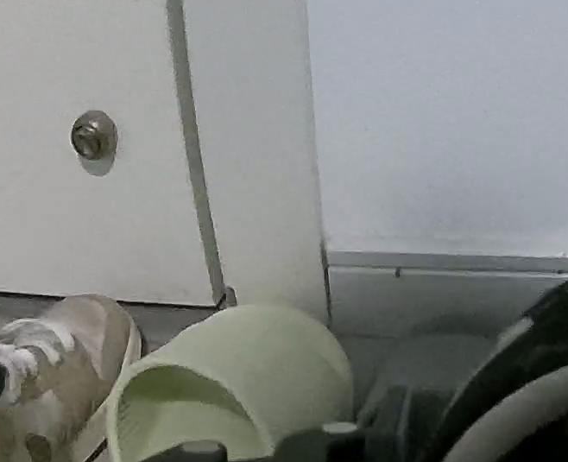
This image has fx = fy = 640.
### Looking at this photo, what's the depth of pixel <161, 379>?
Approximately 0.300m.

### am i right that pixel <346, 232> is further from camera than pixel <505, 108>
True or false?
True.

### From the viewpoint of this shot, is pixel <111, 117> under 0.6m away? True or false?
True.

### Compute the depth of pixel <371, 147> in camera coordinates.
Approximately 0.378m.

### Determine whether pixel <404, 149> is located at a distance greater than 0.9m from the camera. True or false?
False.

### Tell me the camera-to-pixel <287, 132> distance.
Approximately 0.383m.

